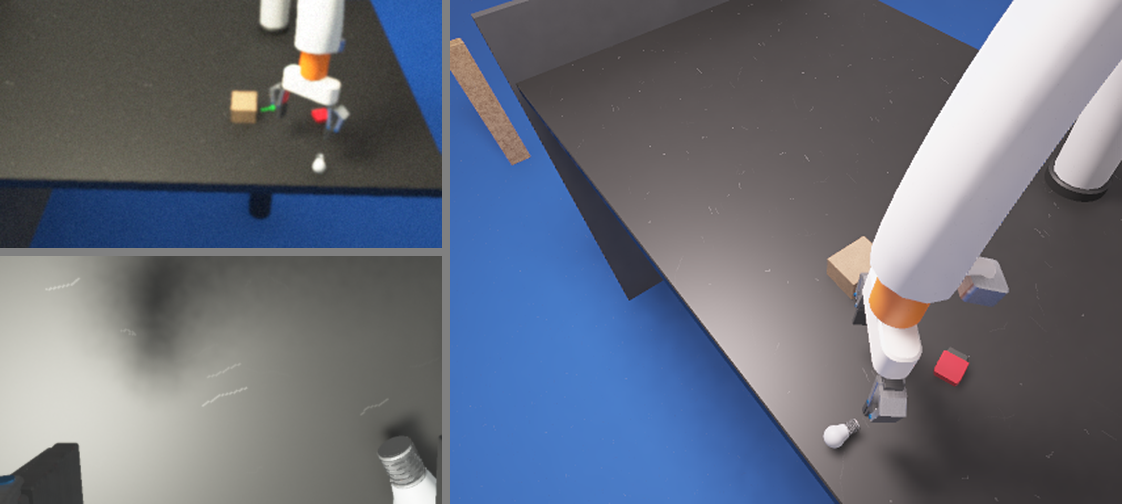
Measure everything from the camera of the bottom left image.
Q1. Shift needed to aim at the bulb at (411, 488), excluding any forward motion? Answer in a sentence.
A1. Jog 5.5 cm to the right and 2.1 cm down.

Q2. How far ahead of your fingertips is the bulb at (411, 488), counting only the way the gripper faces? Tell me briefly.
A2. About 4.0 cm.

